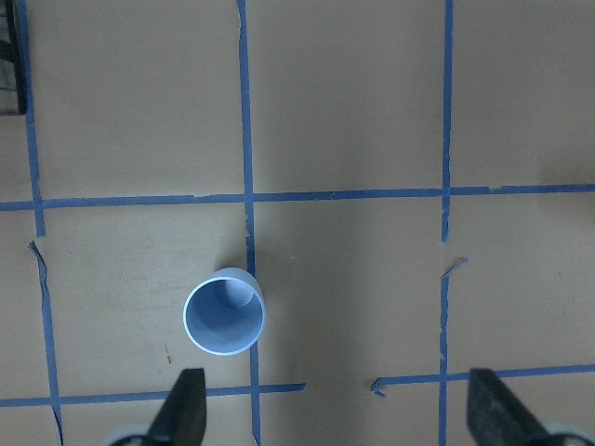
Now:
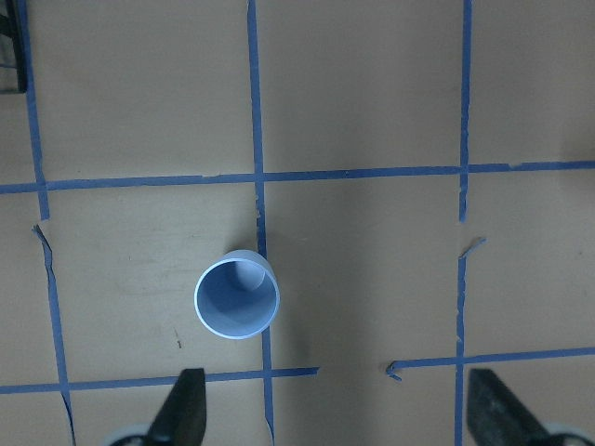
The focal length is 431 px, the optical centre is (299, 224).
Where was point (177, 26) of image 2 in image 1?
[172, 53]
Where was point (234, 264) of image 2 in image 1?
[224, 282]
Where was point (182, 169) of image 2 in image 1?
[175, 189]
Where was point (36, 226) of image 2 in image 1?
[32, 243]
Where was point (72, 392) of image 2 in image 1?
[62, 406]
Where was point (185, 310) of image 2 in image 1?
[175, 326]
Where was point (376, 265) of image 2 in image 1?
[362, 283]
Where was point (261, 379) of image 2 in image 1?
[249, 395]
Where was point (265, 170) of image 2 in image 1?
[254, 191]
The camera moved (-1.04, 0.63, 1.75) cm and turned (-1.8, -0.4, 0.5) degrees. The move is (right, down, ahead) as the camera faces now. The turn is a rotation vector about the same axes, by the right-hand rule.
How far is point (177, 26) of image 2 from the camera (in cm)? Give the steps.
Same point in image 1: (172, 53)
Lens distortion: small
Corrected for the turn = (172, 53) rotated by (1.8, 0.4, -0.5) degrees = (172, 39)
Shift in y = 39 - 26 = 13 px
Pixels from centre = 39 - 224 = -185 px
Depth = (focal length · move down - pixels from centre · move ahead) / shift = (431 · 0.63 - (-185) · 1.75) / 13 = (271.53 - (-323.75)) / 13 = 595.28 / 13 = 45.8 cm
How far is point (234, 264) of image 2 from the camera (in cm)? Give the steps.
Same point in image 1: (224, 282)
Lens distortion: small
Corrected for the turn = (224, 282) rotated by (1.8, 0.4, -0.5) degrees = (228, 269)
Shift in x = 228 - 234 = -6 px, too small to triangulate
Depth ≈ 49.9 cm
